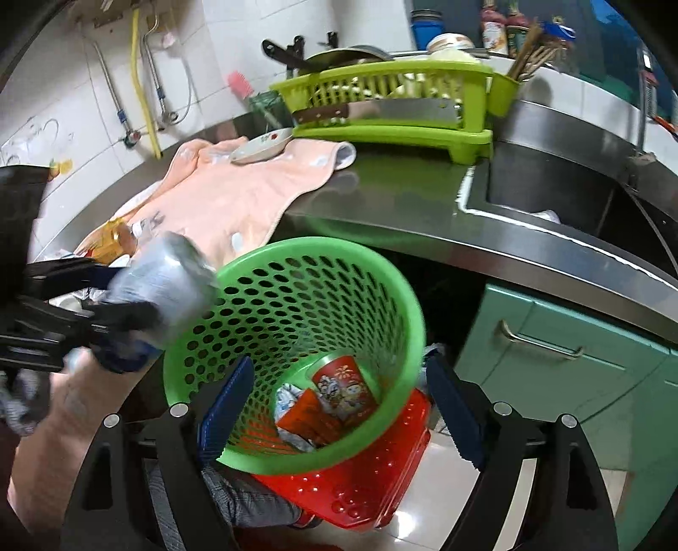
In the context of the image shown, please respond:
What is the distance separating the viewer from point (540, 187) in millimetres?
453

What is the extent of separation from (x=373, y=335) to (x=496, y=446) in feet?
0.985

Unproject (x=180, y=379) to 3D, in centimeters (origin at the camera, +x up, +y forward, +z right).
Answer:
(-9.5, 22.5, -16.4)

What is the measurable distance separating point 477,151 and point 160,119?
0.833 m

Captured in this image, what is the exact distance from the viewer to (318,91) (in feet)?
1.252

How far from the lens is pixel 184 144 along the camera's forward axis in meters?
0.613

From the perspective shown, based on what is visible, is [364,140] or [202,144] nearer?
[364,140]

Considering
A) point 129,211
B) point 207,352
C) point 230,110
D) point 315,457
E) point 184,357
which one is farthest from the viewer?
point 230,110

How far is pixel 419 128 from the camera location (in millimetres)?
344

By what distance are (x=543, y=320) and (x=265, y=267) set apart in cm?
35.7

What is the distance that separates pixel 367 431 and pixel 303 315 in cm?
26.0

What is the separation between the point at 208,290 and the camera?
0.152 m

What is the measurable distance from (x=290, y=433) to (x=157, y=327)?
0.273m

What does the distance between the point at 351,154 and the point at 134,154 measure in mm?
653

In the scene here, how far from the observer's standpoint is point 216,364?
12.02 inches

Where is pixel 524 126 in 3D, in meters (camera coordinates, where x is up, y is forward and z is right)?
(0.397, 0.423, 0.457)

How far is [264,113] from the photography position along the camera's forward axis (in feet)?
2.014

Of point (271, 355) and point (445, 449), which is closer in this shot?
point (271, 355)

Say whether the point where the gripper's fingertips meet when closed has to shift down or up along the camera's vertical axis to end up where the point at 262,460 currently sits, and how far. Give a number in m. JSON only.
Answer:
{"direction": "down", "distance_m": 0.089}

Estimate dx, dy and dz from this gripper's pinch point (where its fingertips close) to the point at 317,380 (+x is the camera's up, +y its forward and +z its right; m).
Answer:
(-0.106, 0.258, -0.033)

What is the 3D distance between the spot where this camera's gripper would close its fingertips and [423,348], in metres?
0.098

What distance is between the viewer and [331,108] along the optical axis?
381mm

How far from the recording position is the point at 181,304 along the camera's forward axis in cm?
14.0

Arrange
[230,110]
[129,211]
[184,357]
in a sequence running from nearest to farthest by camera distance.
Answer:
1. [184,357]
2. [129,211]
3. [230,110]

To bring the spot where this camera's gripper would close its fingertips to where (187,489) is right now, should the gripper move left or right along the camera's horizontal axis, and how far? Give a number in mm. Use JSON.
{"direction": "left", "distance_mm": 37}

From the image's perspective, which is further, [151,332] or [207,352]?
[207,352]

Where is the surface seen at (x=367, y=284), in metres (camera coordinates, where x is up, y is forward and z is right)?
(0.005, 0.308, 0.034)
